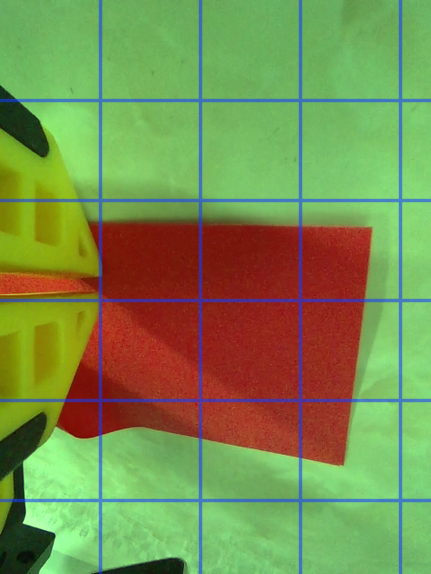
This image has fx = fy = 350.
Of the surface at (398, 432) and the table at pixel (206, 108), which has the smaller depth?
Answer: the table at pixel (206, 108)
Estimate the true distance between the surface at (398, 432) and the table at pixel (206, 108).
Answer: 101 millimetres
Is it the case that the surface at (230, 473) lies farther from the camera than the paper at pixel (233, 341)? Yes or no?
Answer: yes
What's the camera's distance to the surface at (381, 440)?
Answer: 107 millimetres
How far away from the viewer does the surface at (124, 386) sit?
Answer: 128 millimetres
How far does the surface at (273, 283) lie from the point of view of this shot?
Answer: 79 millimetres
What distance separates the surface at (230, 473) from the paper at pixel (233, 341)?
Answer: 89 millimetres
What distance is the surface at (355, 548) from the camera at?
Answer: 170 millimetres
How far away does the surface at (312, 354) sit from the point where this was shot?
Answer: 90 millimetres
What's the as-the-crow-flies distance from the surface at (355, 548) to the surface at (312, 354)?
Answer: 144 millimetres
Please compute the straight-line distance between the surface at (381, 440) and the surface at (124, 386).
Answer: 87 millimetres
